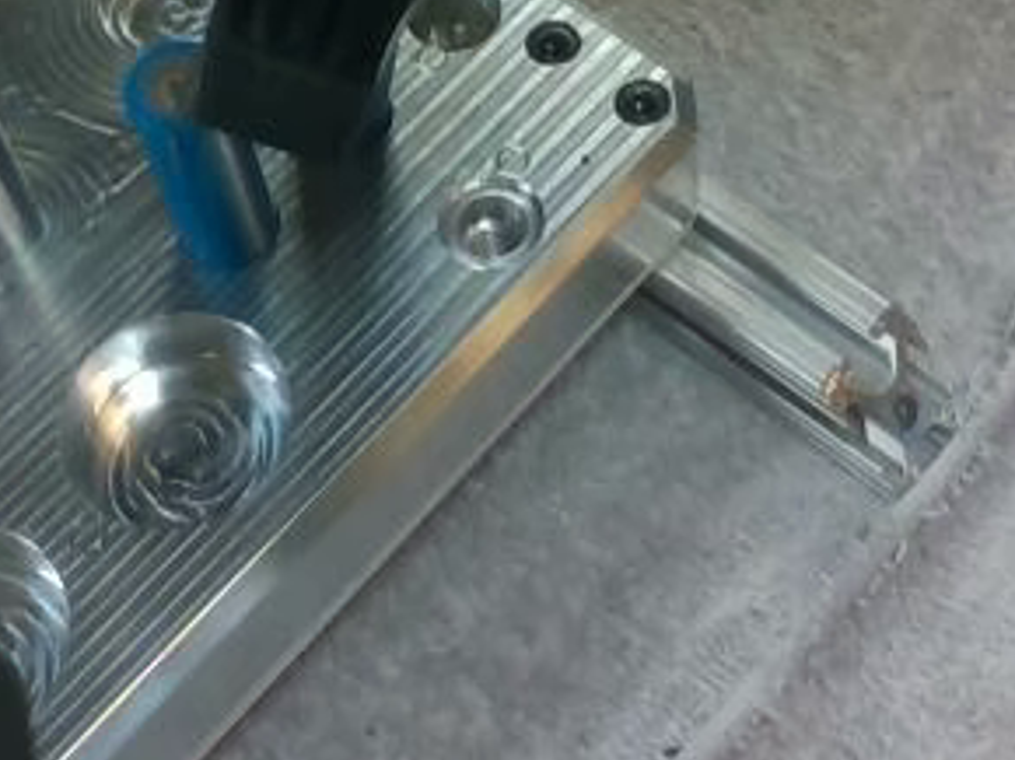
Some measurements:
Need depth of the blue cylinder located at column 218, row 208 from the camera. approx. 37.0 cm
